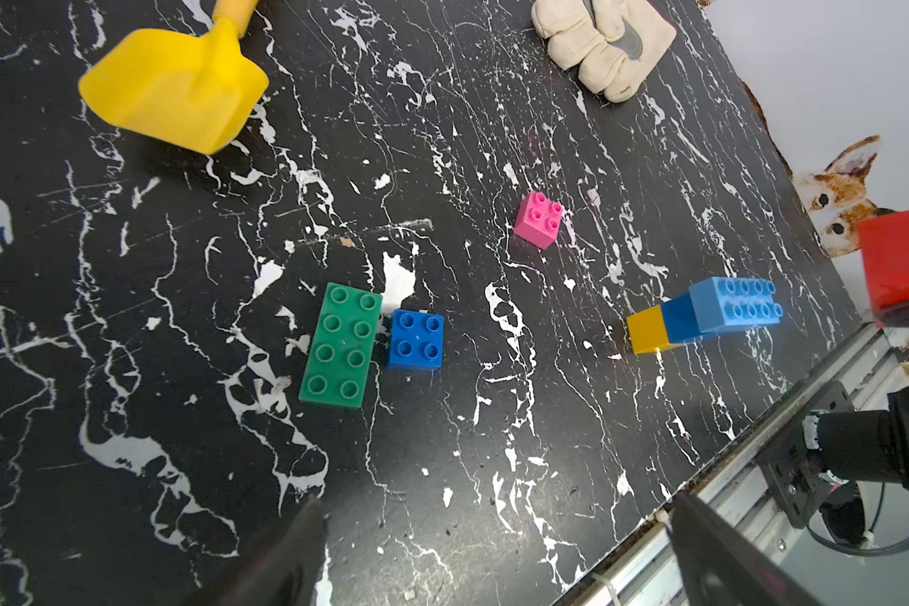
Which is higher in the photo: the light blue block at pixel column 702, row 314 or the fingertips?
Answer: The light blue block at pixel column 702, row 314 is higher in the photo.
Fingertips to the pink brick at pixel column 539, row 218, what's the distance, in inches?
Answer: Looks like 8.9 in.
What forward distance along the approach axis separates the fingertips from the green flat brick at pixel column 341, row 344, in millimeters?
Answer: Looks like 109 mm.
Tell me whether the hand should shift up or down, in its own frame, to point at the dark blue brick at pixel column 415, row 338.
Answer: Move the gripper down.
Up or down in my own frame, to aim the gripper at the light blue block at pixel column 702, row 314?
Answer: It's down in the gripper's frame.
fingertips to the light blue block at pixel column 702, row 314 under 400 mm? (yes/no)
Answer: yes
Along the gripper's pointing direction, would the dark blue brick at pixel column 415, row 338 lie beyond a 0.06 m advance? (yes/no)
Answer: yes
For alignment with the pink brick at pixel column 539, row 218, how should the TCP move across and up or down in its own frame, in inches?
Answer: The gripper should go 1.2 in to the right and 0.9 in up.
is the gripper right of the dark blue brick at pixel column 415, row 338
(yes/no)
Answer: yes
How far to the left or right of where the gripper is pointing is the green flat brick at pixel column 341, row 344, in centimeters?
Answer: Maybe 9.0 cm to the left.
